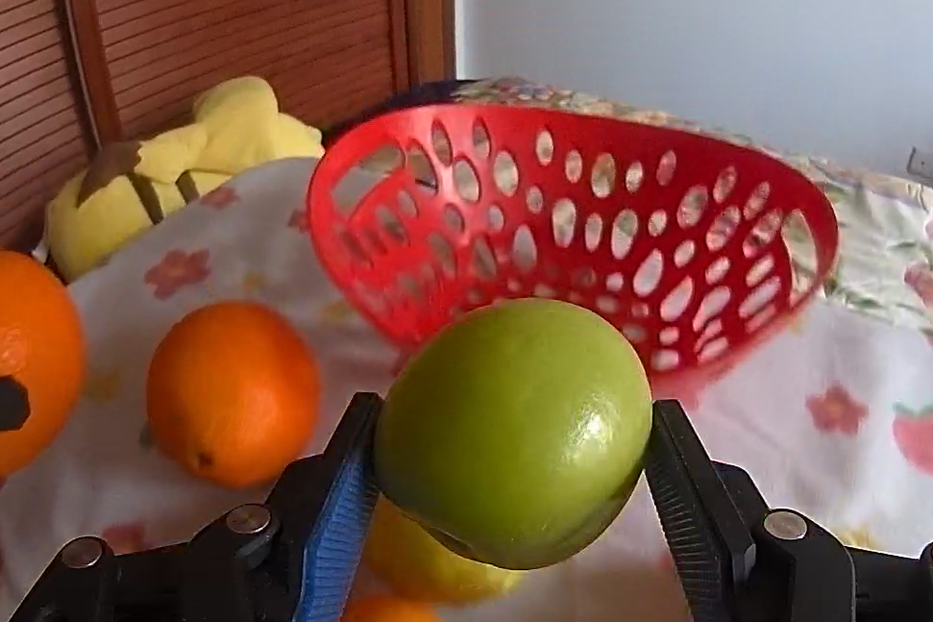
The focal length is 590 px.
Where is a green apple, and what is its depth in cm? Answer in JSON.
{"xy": [511, 437], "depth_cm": 9.1}
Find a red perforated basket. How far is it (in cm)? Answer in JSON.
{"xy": [699, 242], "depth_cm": 33.0}
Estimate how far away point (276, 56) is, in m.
0.965
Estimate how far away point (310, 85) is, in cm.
105.9
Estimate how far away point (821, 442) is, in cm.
26.3
